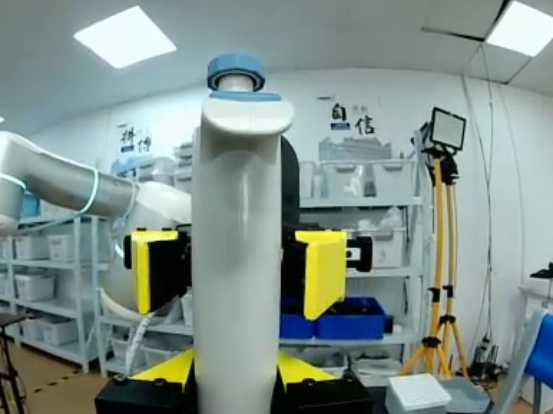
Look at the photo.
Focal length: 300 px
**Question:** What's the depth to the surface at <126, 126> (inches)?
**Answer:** ~106.9 inches

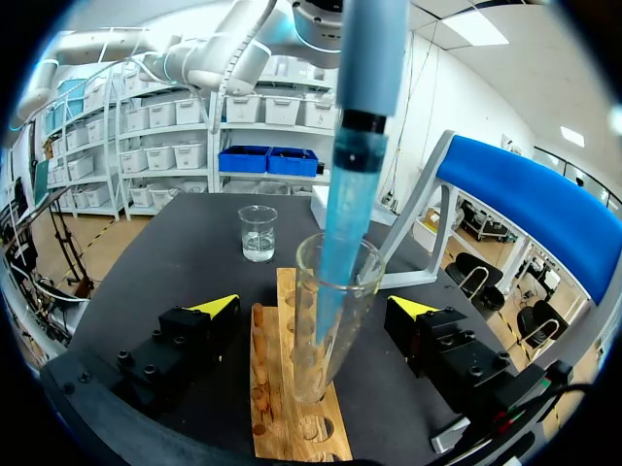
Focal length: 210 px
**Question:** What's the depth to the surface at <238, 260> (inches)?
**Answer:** ~13.6 inches

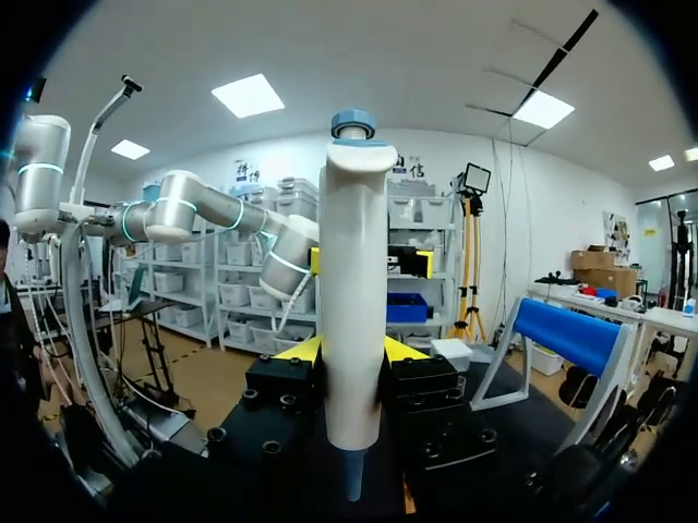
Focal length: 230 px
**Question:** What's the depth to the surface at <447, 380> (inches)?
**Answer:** ~2.7 inches

